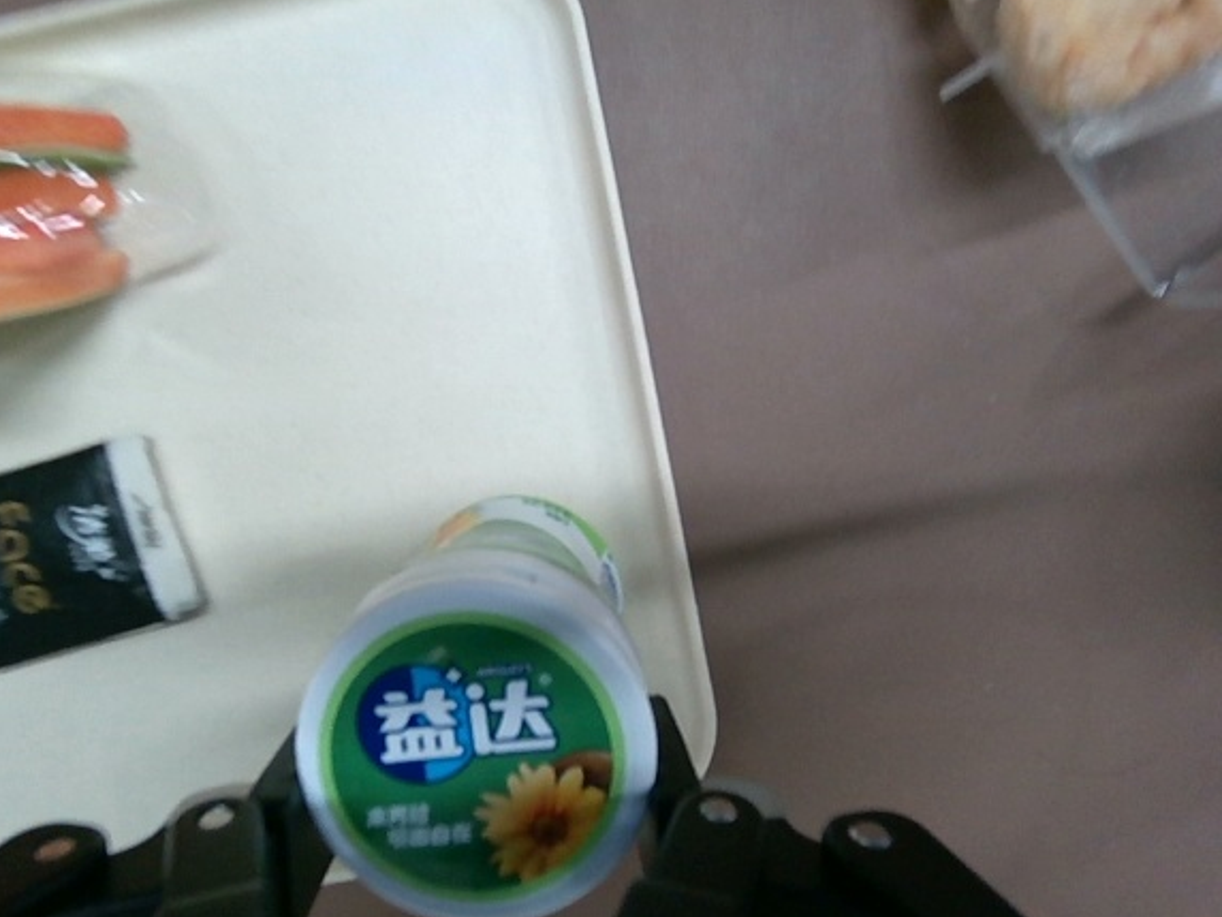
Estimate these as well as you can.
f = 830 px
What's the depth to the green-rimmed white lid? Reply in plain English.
Seen from the camera, the green-rimmed white lid lies at a depth of 0.122 meters.
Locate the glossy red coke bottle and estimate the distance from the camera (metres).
I don't see any glossy red coke bottle in this image.
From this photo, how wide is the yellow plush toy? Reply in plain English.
I don't see the yellow plush toy anywhere in the frame.
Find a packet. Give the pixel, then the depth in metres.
(33,554), 0.227 meters
